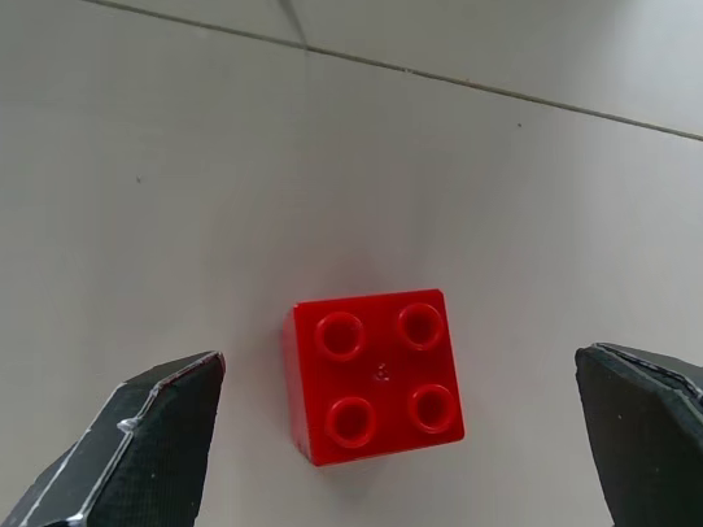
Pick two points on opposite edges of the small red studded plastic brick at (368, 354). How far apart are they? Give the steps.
Real size ≈ 3.2 cm
Edges: (362, 297), (381, 455)
Size in the image = √((381 - 362)² + (455 - 297)²) = 159 px
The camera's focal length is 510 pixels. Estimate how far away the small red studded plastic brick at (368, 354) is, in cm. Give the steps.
Depth = focal length × real size / size in the image = 510 × 3.2 / 159 = 10.3 cm
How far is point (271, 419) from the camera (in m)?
0.117
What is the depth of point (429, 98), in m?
0.150
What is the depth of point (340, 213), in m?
0.134
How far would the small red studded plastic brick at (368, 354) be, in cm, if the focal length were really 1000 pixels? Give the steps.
Depth = focal length × real size / size in the image = 1000 × 3.2 / 159 = 20.1 cm
